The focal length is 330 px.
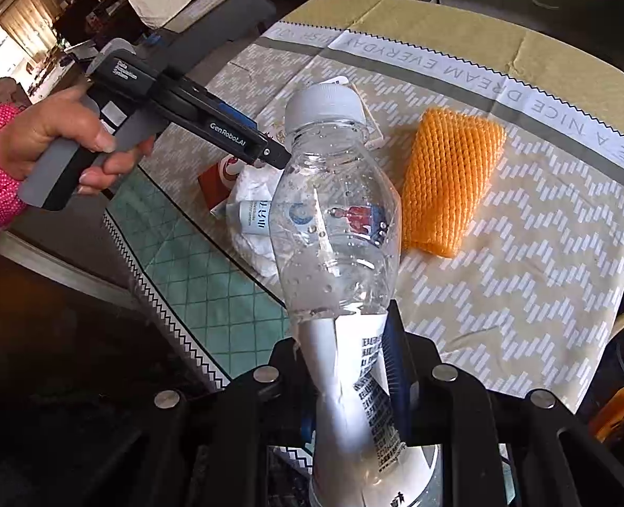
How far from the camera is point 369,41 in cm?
37.0

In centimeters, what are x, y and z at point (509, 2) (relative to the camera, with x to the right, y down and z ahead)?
(100.9, -132.9, 108.8)

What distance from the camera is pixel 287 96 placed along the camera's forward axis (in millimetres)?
368

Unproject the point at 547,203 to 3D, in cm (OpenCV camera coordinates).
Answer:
(20.3, -4.1, 22.5)

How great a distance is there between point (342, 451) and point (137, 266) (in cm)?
35.2

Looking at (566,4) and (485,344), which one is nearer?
(485,344)

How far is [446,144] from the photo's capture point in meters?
0.248

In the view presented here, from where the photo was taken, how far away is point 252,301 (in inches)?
11.26

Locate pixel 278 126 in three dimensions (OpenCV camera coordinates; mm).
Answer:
(-41, -144, 352)

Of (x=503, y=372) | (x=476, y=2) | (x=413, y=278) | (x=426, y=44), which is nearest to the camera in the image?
(x=503, y=372)

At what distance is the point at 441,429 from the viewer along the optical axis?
0.221 feet

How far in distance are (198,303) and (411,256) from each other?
204 mm

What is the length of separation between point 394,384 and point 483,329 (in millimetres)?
169

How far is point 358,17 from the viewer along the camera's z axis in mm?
402

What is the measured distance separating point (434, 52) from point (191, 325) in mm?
418

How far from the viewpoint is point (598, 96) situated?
23.3 cm

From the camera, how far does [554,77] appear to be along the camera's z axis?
0.855 feet

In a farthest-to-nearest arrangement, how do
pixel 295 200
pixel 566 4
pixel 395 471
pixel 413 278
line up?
pixel 566 4 > pixel 413 278 > pixel 295 200 > pixel 395 471

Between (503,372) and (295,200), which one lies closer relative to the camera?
(295,200)

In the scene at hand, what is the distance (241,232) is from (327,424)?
199mm

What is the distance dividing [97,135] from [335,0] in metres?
0.496

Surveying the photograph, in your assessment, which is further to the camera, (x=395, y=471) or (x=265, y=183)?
(x=265, y=183)

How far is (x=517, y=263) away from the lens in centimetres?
22.0
